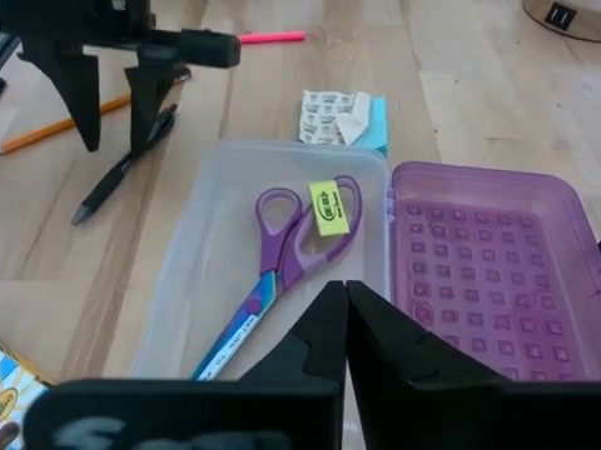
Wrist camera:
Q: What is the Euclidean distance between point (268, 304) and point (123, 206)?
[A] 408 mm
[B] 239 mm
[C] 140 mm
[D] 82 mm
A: C
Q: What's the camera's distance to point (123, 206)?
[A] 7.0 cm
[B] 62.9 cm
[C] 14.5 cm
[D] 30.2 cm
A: D
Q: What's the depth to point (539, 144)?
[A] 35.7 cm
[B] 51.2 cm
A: A
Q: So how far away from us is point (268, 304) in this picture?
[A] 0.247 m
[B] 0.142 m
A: A
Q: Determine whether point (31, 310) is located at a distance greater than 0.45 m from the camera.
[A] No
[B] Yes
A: A
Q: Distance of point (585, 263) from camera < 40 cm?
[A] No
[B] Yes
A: B
